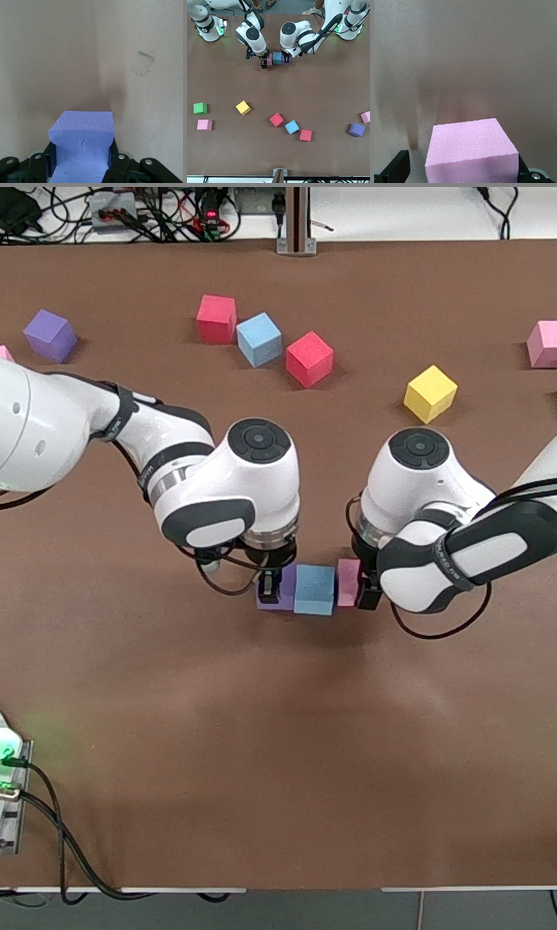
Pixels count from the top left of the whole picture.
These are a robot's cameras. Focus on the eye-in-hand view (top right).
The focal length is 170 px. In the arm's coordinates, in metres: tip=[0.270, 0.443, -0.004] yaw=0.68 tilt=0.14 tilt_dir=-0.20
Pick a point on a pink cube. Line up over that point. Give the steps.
Pink cube: pixel (471, 160)
Spot straight below the gripper: (458, 150)
Gap right in the image ≈ 0.006 m
Gap up in the image ≈ 0.031 m, after correcting for the viewing angle (in raw pixels, the point is below the landing spot)
Image right, in the arm's axes = (cos(yaw), sin(yaw)) = (cos(0.68), sin(0.68)) = (0.778, 0.629)
Image up, in the arm's axes = (-sin(yaw), cos(yaw)) = (-0.629, 0.778)
Move = gap right · image right + gap up · image up = 0.006 · (0.778, 0.629) + 0.031 · (-0.629, 0.778) = (-0.015, 0.028) m
New position = tip + move = (0.270, 0.443) + (-0.015, 0.028) = (0.255, 0.471) m
Distance to move = √((-0.015)² + 0.028²) = 0.032 m
Lined up before moving (within 0.02 m)? 0.032 ≥ 0.02, so no
